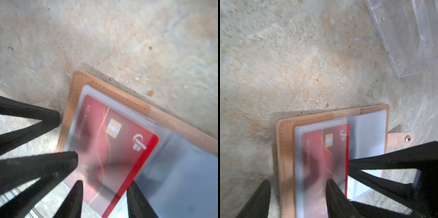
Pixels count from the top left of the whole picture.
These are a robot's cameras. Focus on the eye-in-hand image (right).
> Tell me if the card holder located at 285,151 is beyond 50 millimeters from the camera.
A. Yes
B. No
A.
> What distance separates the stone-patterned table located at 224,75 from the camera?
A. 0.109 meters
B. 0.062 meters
B.
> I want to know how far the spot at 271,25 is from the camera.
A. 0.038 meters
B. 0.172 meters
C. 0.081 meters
C.
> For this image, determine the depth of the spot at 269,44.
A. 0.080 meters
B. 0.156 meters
A.
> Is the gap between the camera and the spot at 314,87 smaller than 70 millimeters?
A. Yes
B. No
B.
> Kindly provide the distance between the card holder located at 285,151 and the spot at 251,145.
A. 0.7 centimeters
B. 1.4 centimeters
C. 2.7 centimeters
C.
